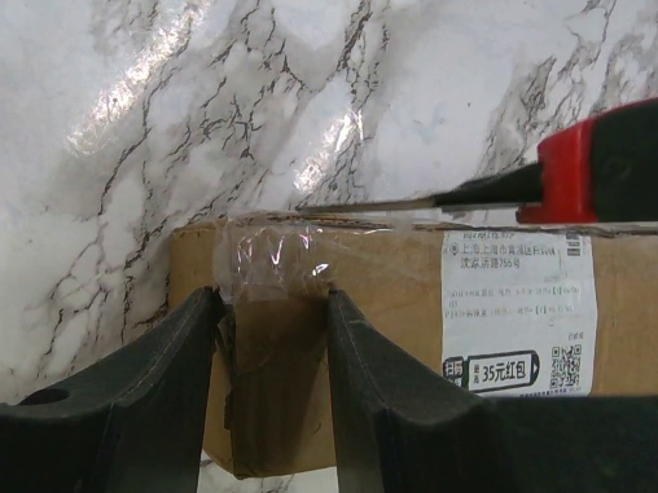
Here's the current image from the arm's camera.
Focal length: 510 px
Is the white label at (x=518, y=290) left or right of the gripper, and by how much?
right 88 millimetres

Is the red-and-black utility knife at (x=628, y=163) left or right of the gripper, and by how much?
right 48 millimetres

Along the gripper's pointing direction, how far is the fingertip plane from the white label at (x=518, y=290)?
20 millimetres

